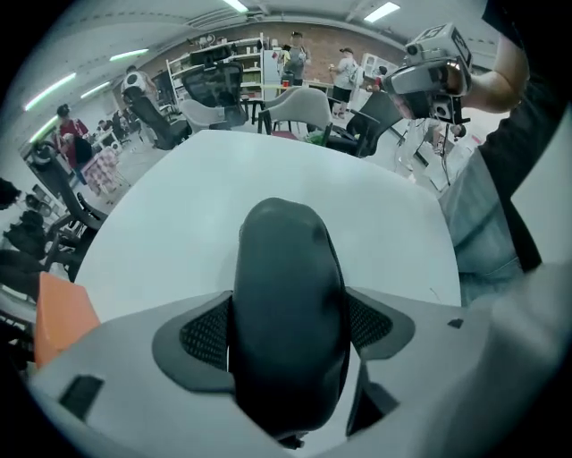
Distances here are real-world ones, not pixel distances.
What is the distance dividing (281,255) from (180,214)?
0.157 metres

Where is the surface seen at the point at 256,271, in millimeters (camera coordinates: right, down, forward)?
(-23, 32, 91)

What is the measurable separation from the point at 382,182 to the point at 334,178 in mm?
94

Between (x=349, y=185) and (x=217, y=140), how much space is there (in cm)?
28.7

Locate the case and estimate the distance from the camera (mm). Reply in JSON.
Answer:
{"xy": [287, 294], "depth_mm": 86}

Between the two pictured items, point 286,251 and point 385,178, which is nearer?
point 286,251

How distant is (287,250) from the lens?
0.097 metres

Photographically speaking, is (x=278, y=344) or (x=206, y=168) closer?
(x=278, y=344)

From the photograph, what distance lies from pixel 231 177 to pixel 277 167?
0.074 meters

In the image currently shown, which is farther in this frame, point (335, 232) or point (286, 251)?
point (335, 232)

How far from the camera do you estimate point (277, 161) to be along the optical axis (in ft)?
0.702

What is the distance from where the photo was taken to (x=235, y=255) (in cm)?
13.3

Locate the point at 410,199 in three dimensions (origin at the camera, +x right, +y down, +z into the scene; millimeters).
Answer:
(216, -46, 188)

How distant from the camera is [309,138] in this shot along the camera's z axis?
0.794 meters

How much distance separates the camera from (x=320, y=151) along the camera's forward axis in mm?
236

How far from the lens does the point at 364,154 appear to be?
1.038 meters

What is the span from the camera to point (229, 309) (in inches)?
3.41

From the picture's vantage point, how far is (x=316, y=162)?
0.217 m
